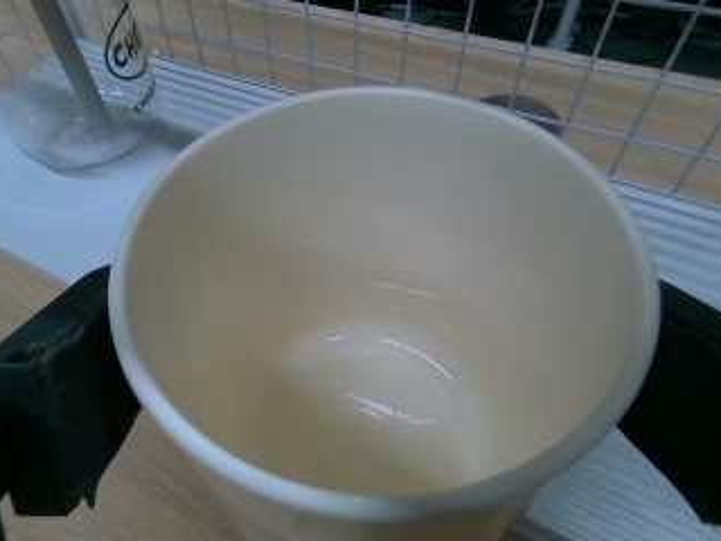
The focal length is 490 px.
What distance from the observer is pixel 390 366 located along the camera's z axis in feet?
0.453

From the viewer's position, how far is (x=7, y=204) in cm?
21.1

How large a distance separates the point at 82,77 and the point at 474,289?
0.176 meters

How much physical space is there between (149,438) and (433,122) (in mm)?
139

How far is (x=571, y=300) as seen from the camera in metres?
0.090

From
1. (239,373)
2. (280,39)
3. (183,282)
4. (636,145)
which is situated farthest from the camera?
(280,39)

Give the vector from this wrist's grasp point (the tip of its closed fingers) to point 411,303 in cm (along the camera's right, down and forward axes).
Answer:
(1.3, 0.3, 2.4)

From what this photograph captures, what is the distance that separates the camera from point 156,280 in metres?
0.081

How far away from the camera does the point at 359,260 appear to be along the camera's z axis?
0.423ft

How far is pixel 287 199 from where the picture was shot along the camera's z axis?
4.24 inches

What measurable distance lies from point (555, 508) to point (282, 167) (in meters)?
0.118

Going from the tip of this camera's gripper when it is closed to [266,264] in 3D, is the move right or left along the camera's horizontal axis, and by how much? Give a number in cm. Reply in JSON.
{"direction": "left", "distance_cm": 2.3}

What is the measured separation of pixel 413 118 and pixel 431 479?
0.081m

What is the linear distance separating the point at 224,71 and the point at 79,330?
26.5cm

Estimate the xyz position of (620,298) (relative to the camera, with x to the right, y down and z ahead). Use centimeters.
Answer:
(3.9, 0.4, 7.6)

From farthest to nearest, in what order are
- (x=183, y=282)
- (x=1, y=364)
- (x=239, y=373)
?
(x=239, y=373) > (x=183, y=282) > (x=1, y=364)

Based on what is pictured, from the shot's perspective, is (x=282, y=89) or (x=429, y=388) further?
(x=282, y=89)

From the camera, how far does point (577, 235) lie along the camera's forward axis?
87 millimetres

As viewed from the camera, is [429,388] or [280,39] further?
[280,39]

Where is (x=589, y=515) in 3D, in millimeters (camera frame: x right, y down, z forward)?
(62, 67, 138)

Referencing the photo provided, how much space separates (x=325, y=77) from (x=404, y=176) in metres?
0.209

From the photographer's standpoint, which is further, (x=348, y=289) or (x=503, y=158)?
(x=348, y=289)

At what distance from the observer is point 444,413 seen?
12.8 centimetres

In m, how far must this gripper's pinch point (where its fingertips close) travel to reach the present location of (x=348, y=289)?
0.023

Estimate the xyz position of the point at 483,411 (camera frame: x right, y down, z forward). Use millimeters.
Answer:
(29, 34, 121)

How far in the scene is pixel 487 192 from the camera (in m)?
0.102

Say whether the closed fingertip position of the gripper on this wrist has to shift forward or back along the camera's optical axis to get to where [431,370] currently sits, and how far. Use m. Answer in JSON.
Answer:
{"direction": "forward", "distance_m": 0.024}
